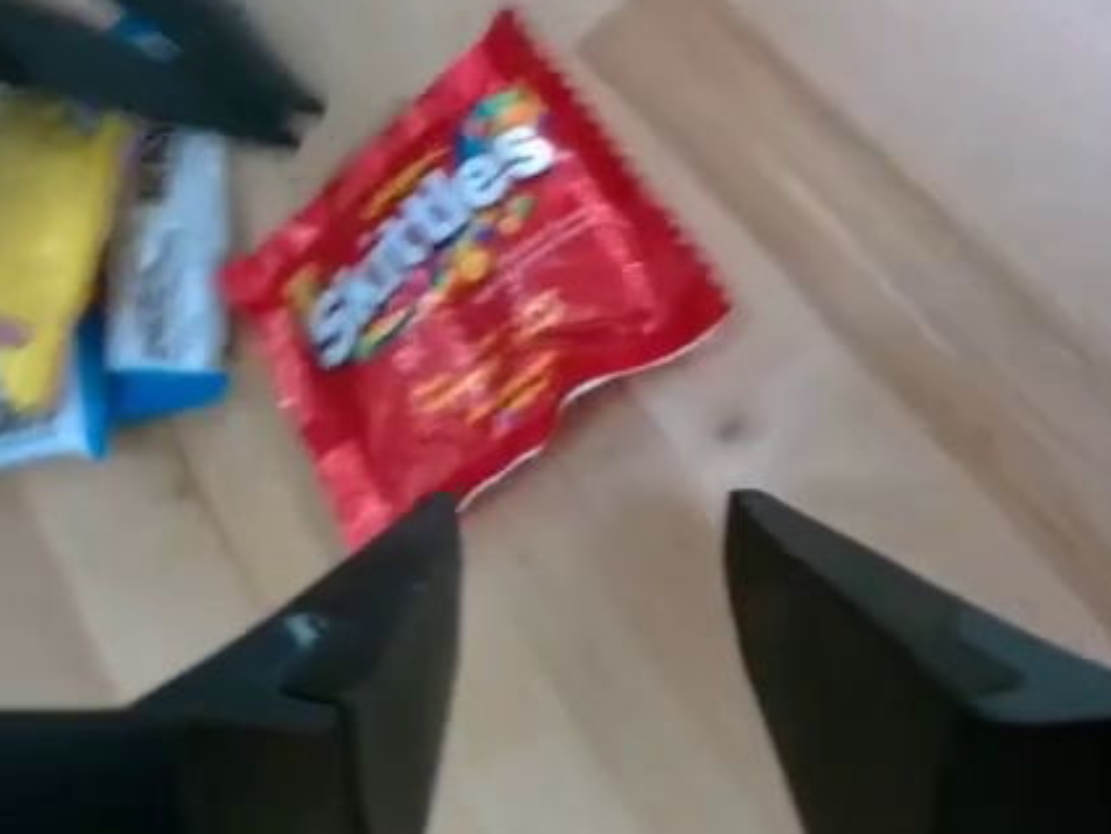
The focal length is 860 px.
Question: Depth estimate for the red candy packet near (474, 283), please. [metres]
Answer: The camera is 0.15 metres from the red candy packet near (474, 283).

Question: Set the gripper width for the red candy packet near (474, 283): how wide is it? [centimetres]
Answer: Just about 8 centimetres.

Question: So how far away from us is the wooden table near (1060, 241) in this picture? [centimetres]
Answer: Looks like 12 centimetres.

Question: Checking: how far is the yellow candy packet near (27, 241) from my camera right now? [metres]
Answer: It's 0.17 metres away.

